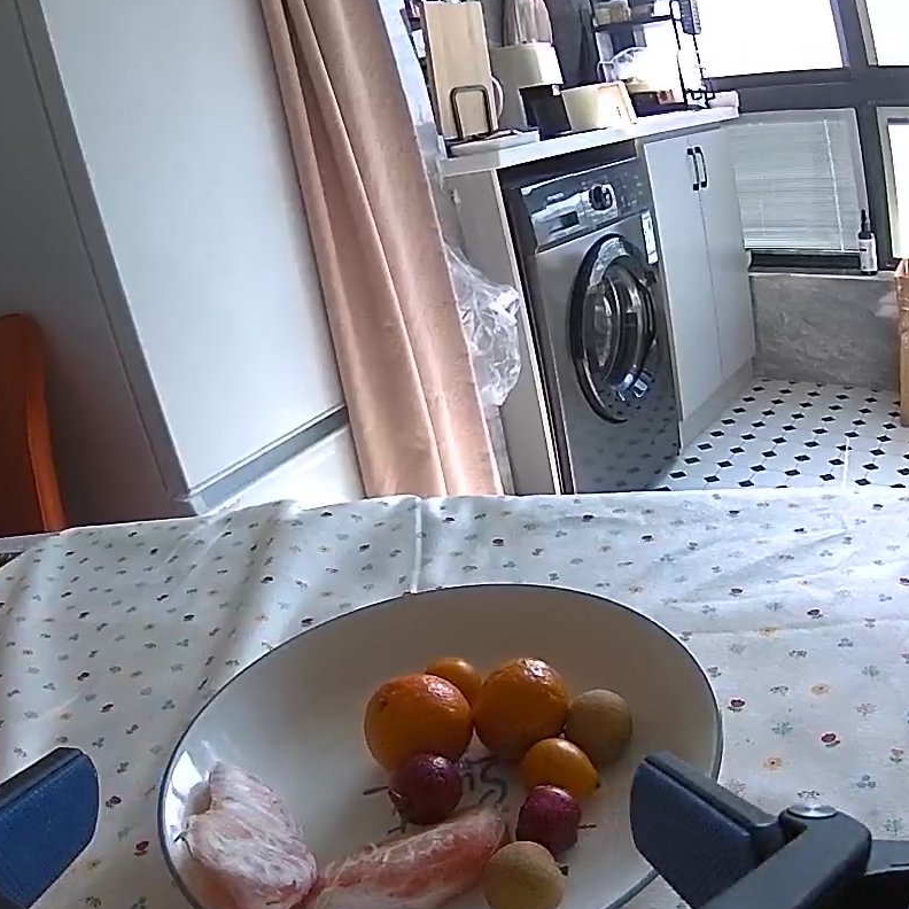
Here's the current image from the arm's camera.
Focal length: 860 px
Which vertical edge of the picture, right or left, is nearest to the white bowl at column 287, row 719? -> left
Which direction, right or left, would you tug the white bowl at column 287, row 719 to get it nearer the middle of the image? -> right
